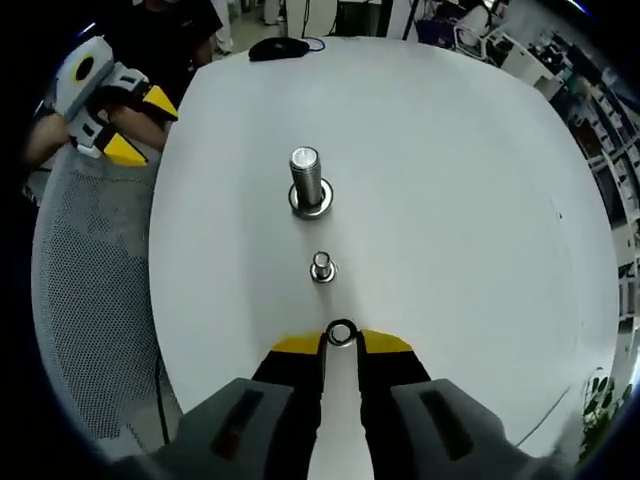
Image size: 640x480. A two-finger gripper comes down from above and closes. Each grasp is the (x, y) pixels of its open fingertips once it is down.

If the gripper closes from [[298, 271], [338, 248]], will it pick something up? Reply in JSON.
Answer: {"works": true}

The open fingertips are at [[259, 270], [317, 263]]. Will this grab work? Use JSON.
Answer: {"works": false, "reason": "finger_hits_object"}

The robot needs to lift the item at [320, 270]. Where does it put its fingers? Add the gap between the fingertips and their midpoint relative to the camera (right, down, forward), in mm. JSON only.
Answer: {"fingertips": [[286, 266], [358, 270]], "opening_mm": 58, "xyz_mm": [-8, 24, 168]}

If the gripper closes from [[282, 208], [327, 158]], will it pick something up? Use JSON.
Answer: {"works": true}

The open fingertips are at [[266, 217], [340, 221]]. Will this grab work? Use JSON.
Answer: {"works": false, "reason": "misses"}

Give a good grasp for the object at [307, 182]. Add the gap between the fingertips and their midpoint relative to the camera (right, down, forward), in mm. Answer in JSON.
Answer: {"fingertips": [[280, 189], [335, 181]], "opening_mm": 41, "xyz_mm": [-18, -40, 151]}

